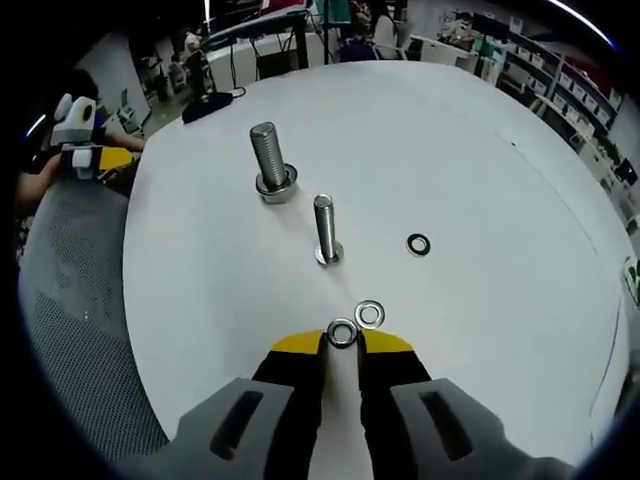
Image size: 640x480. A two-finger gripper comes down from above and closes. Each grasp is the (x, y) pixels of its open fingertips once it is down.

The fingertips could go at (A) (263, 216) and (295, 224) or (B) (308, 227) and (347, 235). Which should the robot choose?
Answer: B

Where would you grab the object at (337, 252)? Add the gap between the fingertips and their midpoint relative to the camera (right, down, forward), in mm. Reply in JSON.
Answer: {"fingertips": [[299, 232], [353, 230]], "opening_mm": 31, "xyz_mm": [-3, -5, 123]}

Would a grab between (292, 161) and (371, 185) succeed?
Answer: No

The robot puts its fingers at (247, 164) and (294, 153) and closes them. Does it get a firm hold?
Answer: Yes

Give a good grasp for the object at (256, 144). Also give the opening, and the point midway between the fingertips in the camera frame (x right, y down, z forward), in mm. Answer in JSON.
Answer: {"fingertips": [[241, 172], [301, 156]], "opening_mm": 48, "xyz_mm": [-46, -56, 147]}

